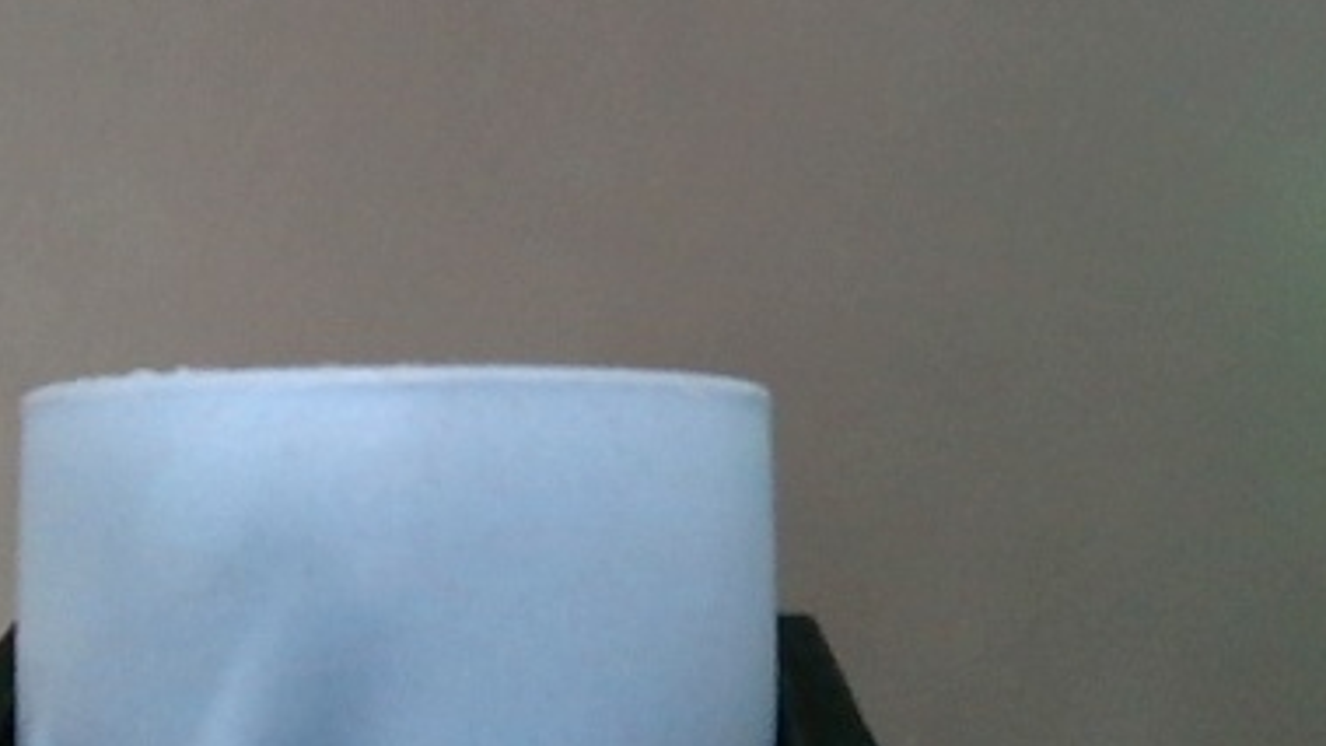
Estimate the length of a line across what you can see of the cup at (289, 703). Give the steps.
Real size ≈ 6.6 cm
Opposite edges: (19, 703), (771, 703)
Apparent size = 771 − 19 = 752 px
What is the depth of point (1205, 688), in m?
0.557
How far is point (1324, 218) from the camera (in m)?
0.516
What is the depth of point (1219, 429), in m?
0.532
